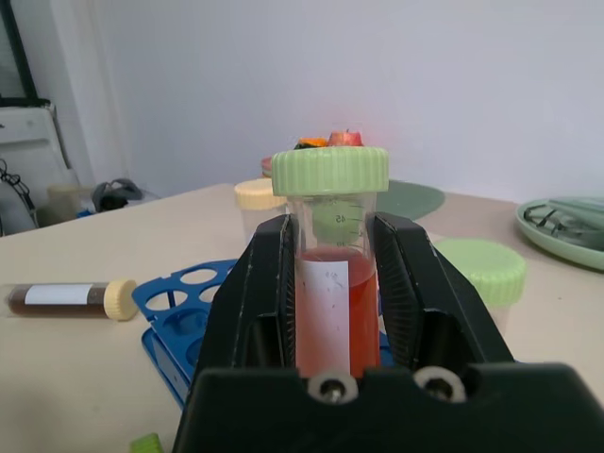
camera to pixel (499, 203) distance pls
53.8 centimeters
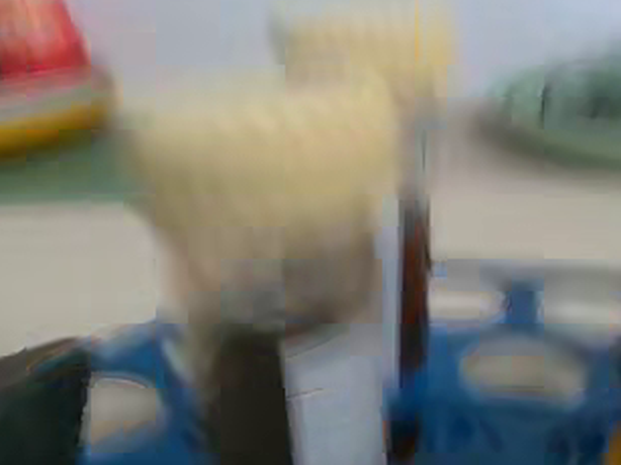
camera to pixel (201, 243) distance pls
8.7 centimeters
